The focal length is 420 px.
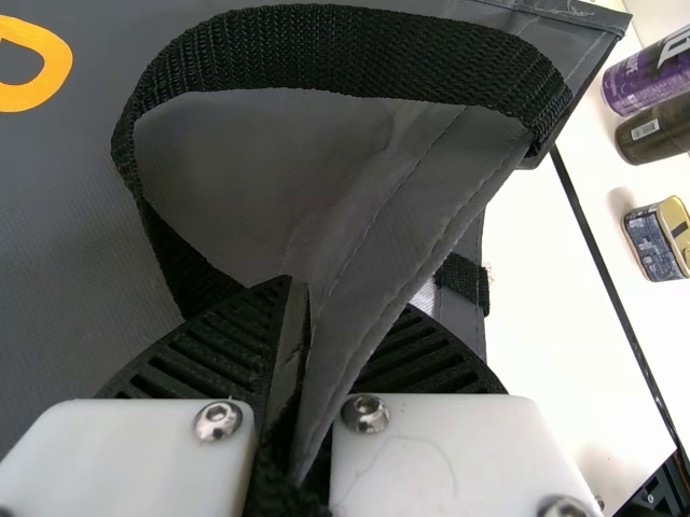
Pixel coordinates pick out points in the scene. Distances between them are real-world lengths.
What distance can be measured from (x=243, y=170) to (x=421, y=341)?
5.86 inches

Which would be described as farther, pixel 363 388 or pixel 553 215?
pixel 553 215

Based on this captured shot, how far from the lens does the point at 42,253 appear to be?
178mm

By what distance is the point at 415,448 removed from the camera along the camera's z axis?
2.76 inches

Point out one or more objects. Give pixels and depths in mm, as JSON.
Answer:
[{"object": "dark plastic bottle", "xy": [657, 131], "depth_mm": 492}]

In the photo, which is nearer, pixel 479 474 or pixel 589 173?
pixel 479 474

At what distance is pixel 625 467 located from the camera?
0.41 meters

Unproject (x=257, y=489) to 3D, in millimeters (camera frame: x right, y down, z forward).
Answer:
(-15, 40, 69)

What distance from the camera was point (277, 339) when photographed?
0.10 meters

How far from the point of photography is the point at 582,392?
41.3cm

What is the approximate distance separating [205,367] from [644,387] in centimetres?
51.6

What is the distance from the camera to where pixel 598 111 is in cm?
54.1

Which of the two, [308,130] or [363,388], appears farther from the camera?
[308,130]

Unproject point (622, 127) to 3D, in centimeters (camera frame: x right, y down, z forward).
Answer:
(36.0, -16.1, 53.9)

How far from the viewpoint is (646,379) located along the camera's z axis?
453mm

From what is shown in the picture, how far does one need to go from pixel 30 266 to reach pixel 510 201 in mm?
396

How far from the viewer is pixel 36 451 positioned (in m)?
0.07

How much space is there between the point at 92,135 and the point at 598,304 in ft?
1.59
